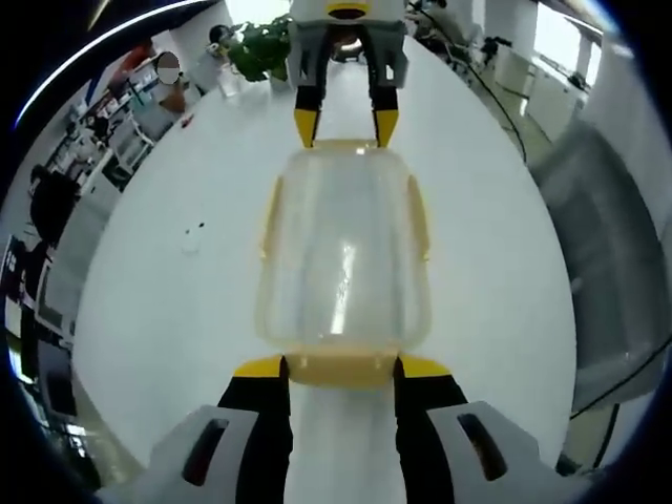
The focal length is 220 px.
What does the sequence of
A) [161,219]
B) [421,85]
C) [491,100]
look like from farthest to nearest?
1. [491,100]
2. [421,85]
3. [161,219]

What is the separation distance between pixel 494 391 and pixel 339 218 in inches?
10.00

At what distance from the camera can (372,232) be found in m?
0.209

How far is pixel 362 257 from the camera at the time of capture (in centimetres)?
20.3

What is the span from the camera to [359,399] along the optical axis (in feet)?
0.617

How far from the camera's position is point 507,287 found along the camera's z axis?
215 millimetres

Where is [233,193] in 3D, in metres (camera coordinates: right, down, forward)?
(-0.186, -0.101, 0.342)

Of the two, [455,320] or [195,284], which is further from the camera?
[195,284]

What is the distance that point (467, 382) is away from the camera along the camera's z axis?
0.178 meters

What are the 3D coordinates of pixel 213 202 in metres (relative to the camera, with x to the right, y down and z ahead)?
(-0.228, -0.090, 0.342)

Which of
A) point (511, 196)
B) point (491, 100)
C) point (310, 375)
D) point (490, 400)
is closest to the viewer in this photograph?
point (310, 375)

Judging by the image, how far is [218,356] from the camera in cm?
22.2

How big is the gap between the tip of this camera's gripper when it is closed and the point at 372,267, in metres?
0.090

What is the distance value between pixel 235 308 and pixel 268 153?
11.36 inches

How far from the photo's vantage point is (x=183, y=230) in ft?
1.066

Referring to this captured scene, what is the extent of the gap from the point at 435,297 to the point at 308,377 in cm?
16.9

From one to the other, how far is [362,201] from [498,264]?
18.8 cm

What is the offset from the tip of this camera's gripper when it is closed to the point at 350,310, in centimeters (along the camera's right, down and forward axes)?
(1.0, -0.1, 6.4)

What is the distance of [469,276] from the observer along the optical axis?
230mm

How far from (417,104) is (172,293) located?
2.017 ft

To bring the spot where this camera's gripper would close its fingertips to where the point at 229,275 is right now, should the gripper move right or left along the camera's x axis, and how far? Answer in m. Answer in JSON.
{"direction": "left", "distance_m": 0.148}

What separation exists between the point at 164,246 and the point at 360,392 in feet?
1.315

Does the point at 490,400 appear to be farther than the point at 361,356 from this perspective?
Yes

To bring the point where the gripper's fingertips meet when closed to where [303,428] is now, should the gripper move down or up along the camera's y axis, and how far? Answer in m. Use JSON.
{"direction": "down", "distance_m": 0.134}

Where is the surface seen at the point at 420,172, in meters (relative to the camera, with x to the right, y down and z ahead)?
(0.119, -0.122, 0.309)

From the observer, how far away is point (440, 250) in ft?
0.819

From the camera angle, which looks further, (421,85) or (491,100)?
(491,100)
